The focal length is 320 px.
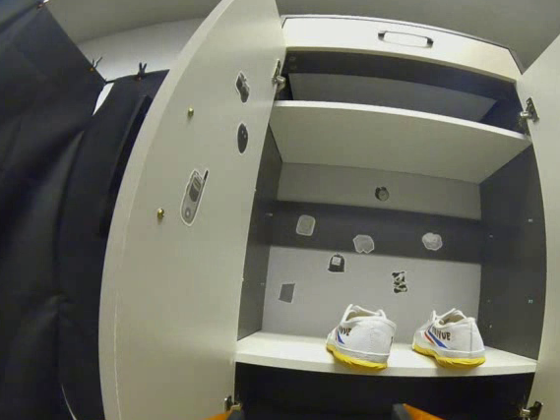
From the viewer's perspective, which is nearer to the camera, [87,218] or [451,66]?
[451,66]

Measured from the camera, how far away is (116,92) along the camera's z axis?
113.7cm

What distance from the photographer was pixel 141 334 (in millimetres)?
186

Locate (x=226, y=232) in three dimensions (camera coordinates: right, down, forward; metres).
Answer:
(-0.063, 0.029, 0.367)

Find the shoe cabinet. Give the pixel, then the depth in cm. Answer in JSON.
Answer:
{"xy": [395, 43], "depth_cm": 54.6}

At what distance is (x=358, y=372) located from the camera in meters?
0.348

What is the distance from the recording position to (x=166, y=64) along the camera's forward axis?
4.019 feet

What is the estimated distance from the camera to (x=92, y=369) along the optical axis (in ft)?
2.556

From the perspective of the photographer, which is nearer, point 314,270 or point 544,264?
point 544,264

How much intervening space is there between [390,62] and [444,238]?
18.62 inches

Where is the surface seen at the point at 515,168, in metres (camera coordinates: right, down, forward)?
(0.459, -0.121, 0.500)

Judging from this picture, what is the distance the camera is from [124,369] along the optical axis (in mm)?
159

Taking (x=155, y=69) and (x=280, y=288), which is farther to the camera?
(x=155, y=69)

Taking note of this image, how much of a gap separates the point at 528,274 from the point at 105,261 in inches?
23.23

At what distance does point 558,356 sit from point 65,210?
1281 millimetres

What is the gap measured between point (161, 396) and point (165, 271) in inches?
4.56

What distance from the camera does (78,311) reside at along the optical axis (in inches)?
32.34

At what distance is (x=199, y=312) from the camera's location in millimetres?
287
